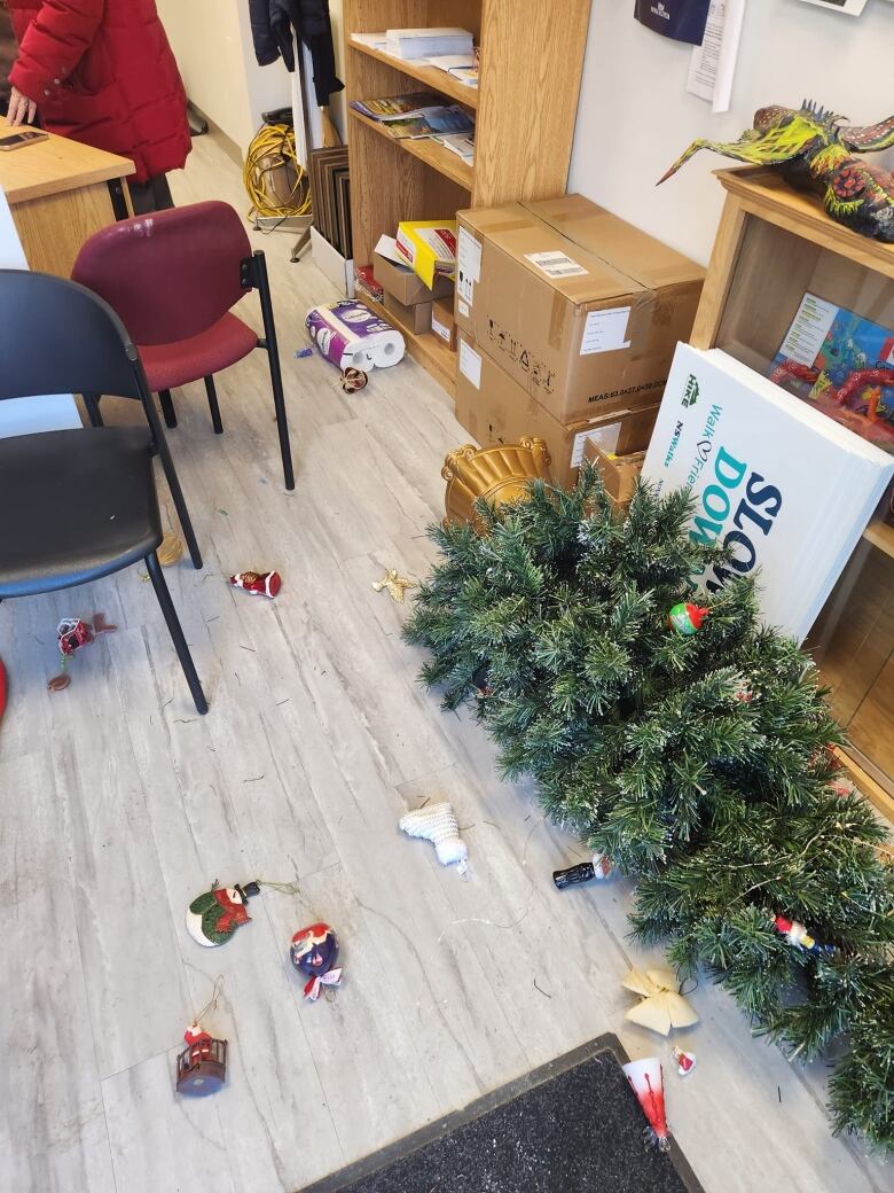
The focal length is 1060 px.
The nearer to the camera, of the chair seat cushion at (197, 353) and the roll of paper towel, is the chair seat cushion.
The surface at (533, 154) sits 8.6 feet from the camera.
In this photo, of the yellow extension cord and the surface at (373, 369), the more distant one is the yellow extension cord.
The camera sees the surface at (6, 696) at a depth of 7.3 feet.
